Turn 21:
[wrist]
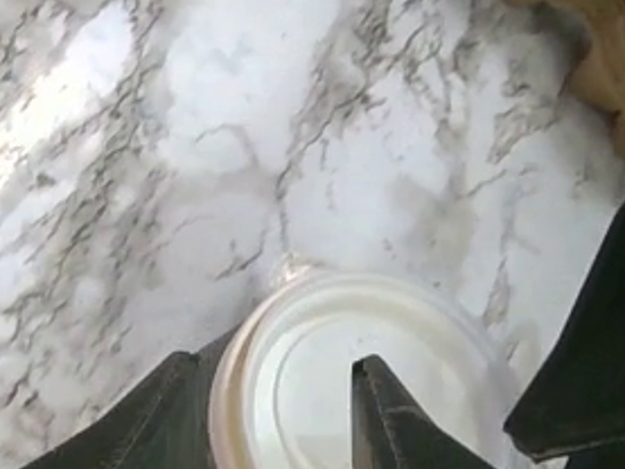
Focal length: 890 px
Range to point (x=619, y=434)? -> Point (x=619, y=434) sits about 217 millimeters away.
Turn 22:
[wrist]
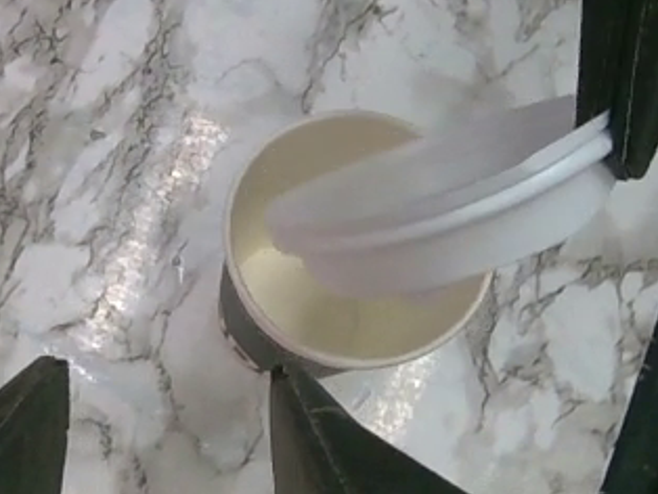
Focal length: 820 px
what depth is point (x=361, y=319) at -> It's 261 millimeters away.
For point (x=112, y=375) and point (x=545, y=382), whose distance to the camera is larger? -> Point (x=545, y=382) sits farther back.
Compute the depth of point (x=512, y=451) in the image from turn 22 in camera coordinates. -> I'd estimate 376 millimeters.
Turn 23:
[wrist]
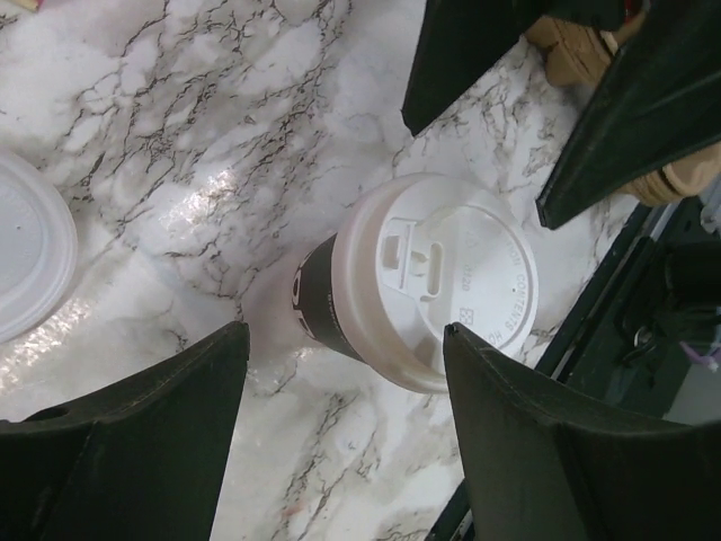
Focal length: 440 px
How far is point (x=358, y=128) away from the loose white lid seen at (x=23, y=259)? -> Roughly 203 millimeters in a straight line.
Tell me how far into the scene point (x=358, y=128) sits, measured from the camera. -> Around 297 millimeters.
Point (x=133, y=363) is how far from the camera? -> 225 millimeters, roughly.
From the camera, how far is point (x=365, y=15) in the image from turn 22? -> Depth: 429 millimeters.
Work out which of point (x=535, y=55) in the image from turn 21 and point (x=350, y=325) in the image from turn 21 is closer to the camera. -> Looks like point (x=350, y=325) in the image from turn 21.
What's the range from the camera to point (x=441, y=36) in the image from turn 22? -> It's 437 millimeters away.
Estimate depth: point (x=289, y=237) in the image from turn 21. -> 389 millimeters.
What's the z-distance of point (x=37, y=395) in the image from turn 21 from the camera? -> Its depth is about 322 millimeters.
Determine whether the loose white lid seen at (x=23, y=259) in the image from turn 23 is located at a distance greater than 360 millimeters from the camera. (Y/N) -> N.
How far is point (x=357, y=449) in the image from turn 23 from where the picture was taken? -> Close to 278 millimeters.
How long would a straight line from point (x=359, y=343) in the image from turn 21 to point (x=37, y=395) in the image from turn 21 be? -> About 132 millimeters.
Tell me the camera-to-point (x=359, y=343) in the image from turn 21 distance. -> Looks like 262 millimeters.
